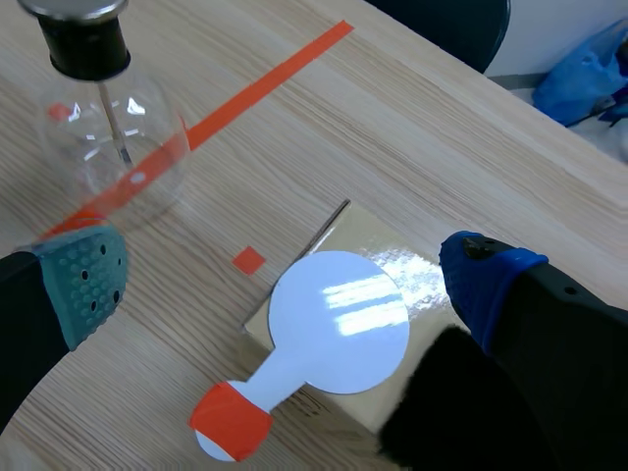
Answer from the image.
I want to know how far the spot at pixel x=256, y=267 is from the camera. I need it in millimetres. Looks like 301 mm.
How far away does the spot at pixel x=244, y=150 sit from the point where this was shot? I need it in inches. The spot at pixel x=244, y=150 sits about 13.8 in away.
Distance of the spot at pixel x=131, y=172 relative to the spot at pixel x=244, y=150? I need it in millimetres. The distance is about 119 mm.
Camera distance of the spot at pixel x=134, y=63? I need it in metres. 0.375 m, roughly.
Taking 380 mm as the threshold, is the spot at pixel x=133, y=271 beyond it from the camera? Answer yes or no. No
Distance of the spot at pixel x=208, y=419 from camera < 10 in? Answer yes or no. Yes
